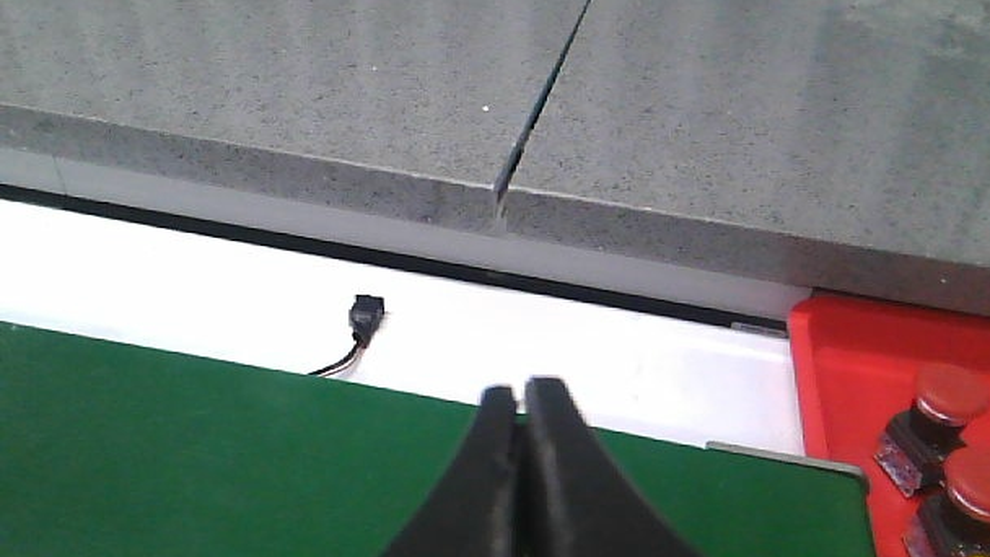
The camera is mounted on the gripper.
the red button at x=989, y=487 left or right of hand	right
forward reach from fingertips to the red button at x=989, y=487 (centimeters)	22.2
